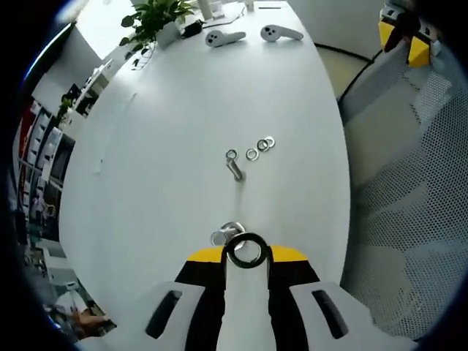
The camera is 21.1 cm above the table.
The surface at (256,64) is 0.0 cm above the table.
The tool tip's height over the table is 8.0 cm.
